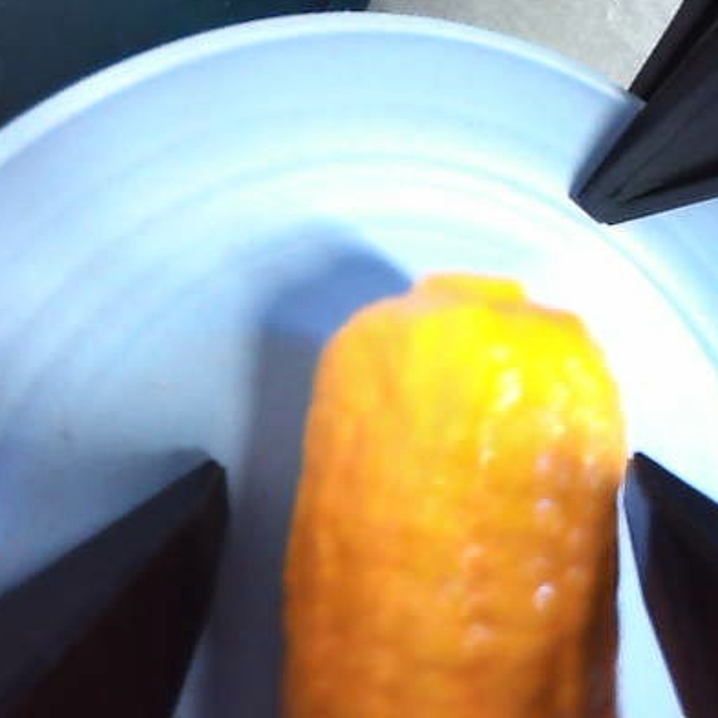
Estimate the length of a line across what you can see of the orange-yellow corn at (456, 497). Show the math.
True size ~ 4.2 cm
Edge pixels: (298, 494), (614, 500)
Size in the image = sqrt((614 - 298)**2 + (500 - 494)**2) = 316 px
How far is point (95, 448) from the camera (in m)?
0.123
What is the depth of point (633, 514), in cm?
11.7
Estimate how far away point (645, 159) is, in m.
0.137
